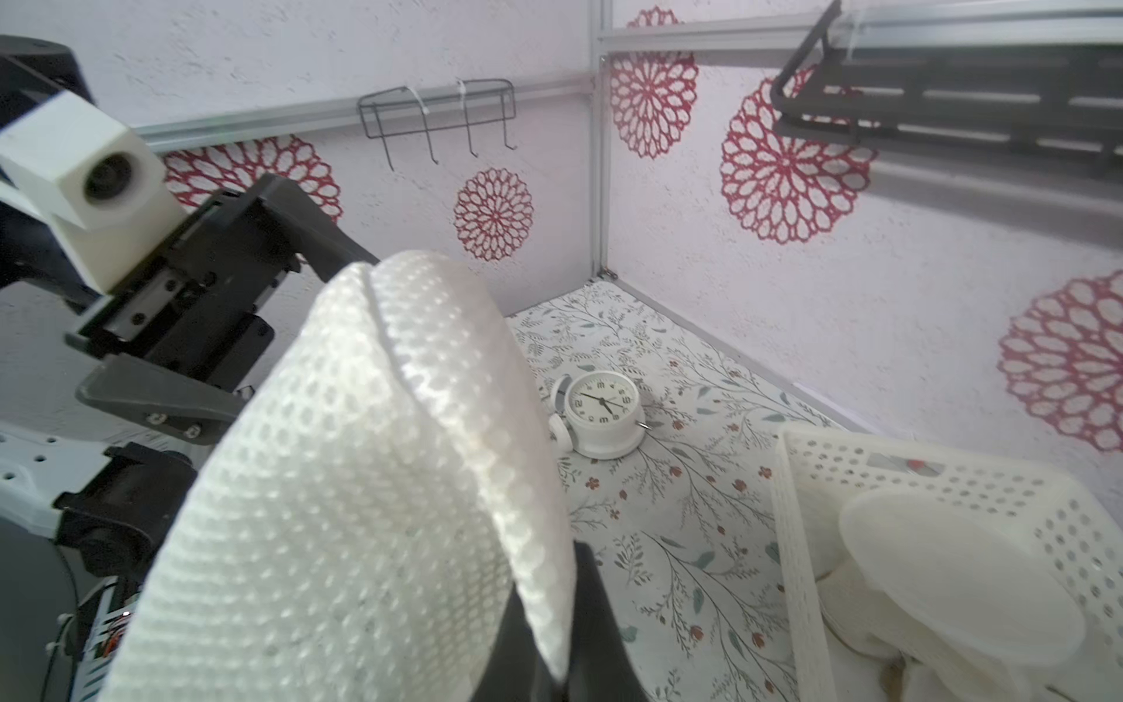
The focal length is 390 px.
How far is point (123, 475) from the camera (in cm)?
35.4
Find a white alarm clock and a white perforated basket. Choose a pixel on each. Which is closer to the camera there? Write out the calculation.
White alarm clock: at (598, 405), depth ≈ 53.5 cm
White perforated basket: at (1012, 508), depth ≈ 40.3 cm
Depths: 40.3 < 53.5
Closer: white perforated basket
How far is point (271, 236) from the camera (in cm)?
23.8
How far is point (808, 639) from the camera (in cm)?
31.9
